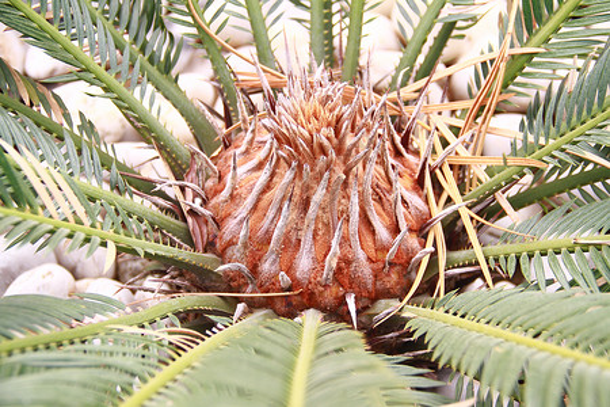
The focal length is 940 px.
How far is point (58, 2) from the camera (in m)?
0.903
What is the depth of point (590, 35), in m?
0.919
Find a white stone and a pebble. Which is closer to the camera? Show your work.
White stone: pixel (96, 111), depth ~ 119.2 cm
Pebble: pixel (44, 282), depth ~ 101.5 cm
Depths: 101.5 < 119.2
Answer: pebble
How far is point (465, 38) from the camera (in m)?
1.256
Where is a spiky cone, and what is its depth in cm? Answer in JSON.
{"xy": [316, 201], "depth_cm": 79.9}
